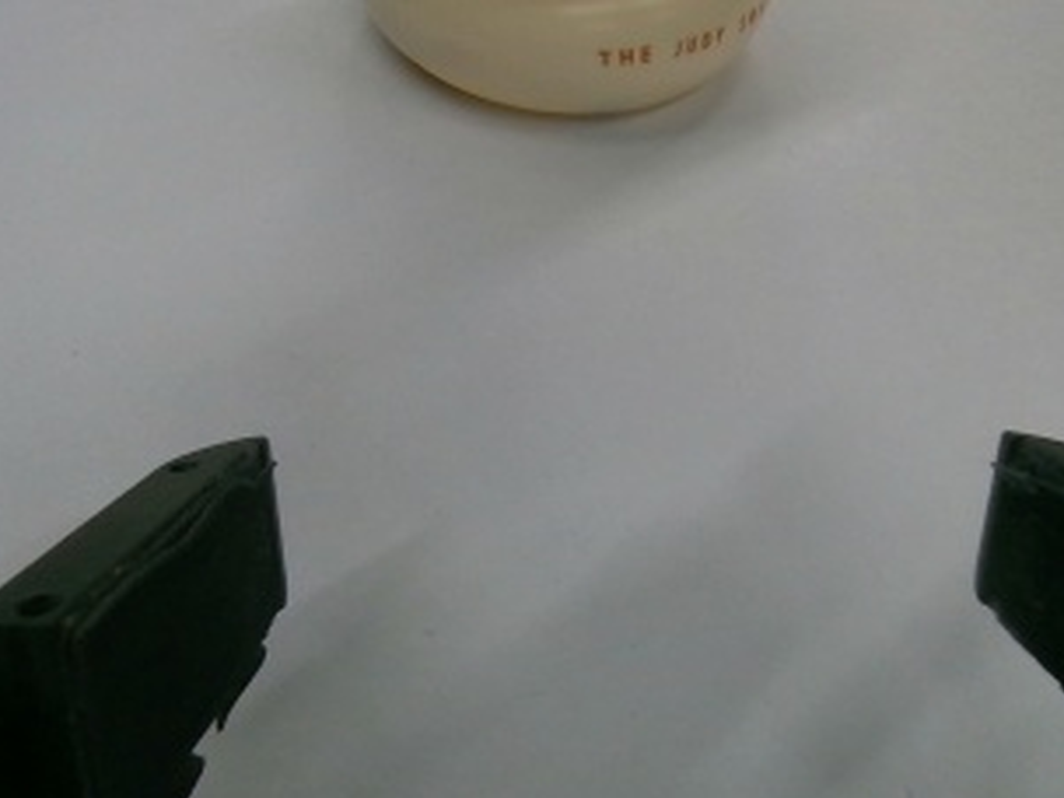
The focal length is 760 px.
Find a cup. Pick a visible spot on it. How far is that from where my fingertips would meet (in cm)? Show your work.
Where the fingertips would meet: at (615, 470), depth ≈ 11.4 cm
Cup: at (579, 47), depth ≈ 15.8 cm
Forward = object depth − fingertip depth = 15.8 − 11.4 = 4.4 cm
Right of the fingertips ≈ -0.4 cm
Down from the fingertips ≈ -8.5 cm
Straight-line distance = √(forward² + right² + down²) = √(4.4² + (-0.4)² + (-8.5)²) = 9.6 cm
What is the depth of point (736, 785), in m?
0.11
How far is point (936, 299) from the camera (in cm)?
16.1
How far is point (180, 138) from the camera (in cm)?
17.2
